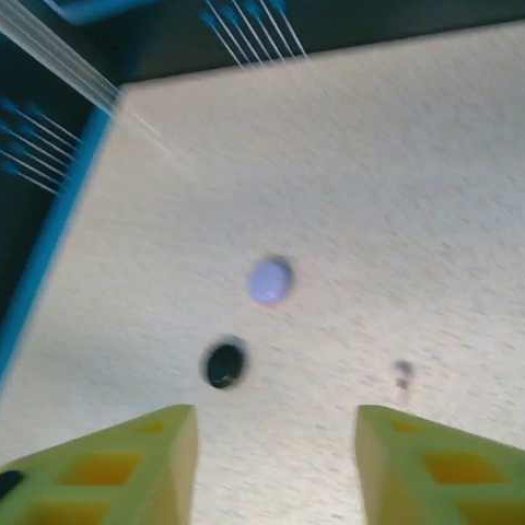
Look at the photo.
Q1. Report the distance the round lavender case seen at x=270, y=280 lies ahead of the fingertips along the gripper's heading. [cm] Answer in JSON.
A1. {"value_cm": 34}

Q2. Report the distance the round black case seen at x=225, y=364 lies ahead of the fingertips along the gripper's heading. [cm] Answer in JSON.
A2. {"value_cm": 29}

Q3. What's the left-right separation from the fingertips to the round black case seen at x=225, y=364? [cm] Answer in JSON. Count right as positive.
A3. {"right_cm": -5}

